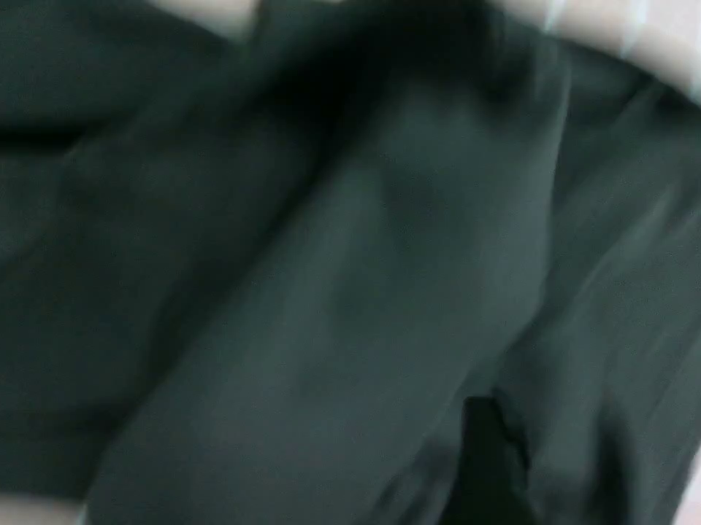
What's the depth of the point at (83, 329) in this frame?
a: 44.5 cm
b: 27.3 cm
Answer: b
Ranking the point at (144, 364) and the point at (625, 79) by distance from the camera, which comes out farther?
a: the point at (625, 79)
b: the point at (144, 364)
Answer: a
What's the depth to the point at (642, 356)?
a: 14.6 cm
b: 21.6 cm
c: 9.8 cm
d: 32.1 cm
Answer: d
Camera distance of the point at (507, 393)?
a: 61.7 cm
b: 14.8 cm
c: 30.2 cm
Answer: c
